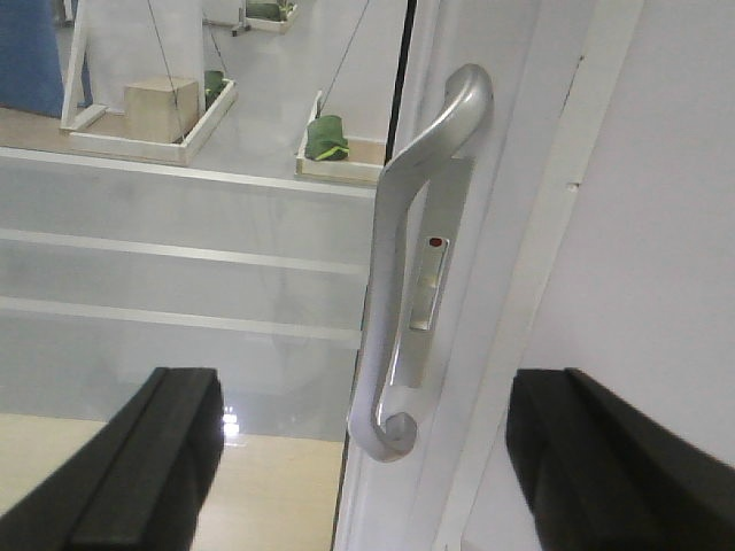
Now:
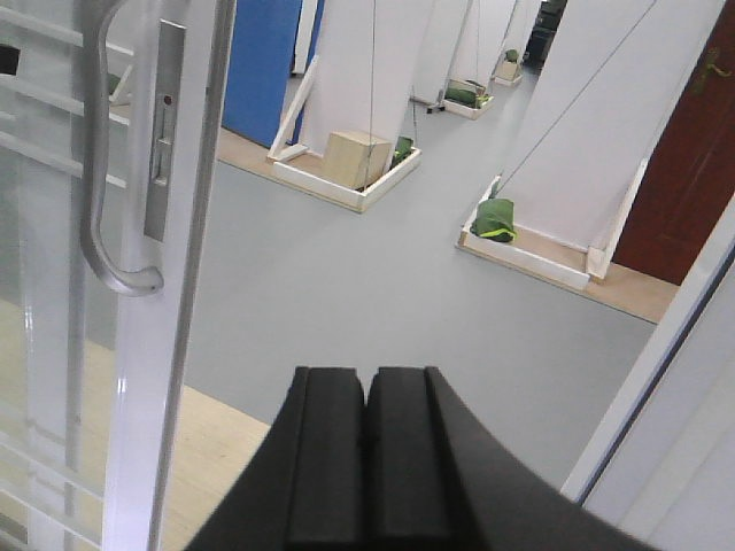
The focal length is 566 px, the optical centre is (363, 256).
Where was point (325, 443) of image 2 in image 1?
on the gripper
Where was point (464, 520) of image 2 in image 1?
on the gripper
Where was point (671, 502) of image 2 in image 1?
[493, 427]
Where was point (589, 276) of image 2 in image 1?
hidden
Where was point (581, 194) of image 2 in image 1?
hidden
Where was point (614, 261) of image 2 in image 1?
hidden
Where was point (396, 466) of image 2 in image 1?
on the gripper
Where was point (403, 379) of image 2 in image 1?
on the gripper
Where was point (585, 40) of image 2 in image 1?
out of view
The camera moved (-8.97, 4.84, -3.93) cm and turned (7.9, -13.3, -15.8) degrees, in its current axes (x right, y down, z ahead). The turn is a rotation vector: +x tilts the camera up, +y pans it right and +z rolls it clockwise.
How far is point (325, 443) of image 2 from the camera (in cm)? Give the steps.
Same point in image 1: it moves with the camera, so can't triangulate
Depth by eye ≈ 8.6 cm
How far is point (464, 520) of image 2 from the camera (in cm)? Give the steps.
Same point in image 1: it moves with the camera, so can't triangulate
Depth by eye ≈ 7.0 cm
